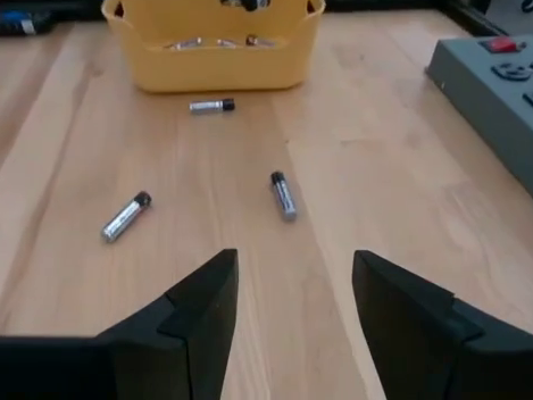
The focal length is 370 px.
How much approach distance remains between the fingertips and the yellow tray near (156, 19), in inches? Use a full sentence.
Ignoring sideways offset, the yellow tray near (156, 19) is ahead of the fingertips along the approach axis by 14.5 inches.
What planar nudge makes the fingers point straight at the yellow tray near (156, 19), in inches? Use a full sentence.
To center the yellow tray near (156, 19) on the tool axis, the gripper moves 5.3 inches left and 4.0 inches up.
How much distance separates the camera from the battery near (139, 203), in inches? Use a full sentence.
From the lens, the battery near (139, 203) is about 10.1 inches away.
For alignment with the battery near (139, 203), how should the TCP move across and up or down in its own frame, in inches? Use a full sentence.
The in-plane displacement from the gripper axis to the battery near (139, 203) amounts to 3.9 inches left and 1.5 inches down.
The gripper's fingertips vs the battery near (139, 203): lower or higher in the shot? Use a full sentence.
In the shot, the gripper's fingertips appear lower than the battery near (139, 203).
